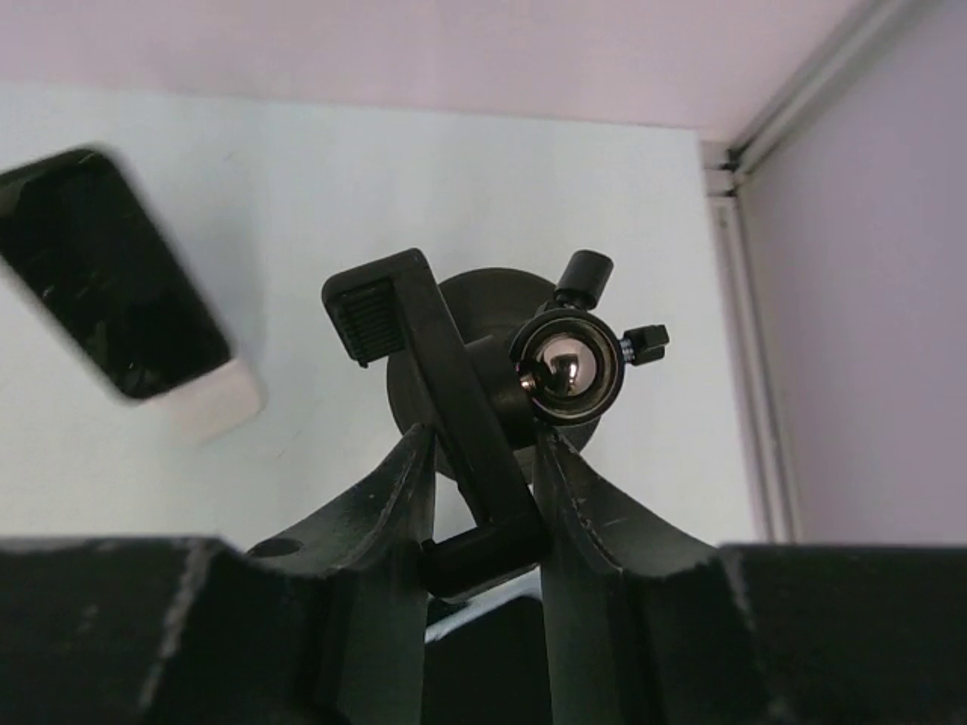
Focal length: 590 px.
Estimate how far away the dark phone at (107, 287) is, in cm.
32.6
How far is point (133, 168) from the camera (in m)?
0.465
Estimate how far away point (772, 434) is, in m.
0.523
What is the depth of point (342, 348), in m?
0.456
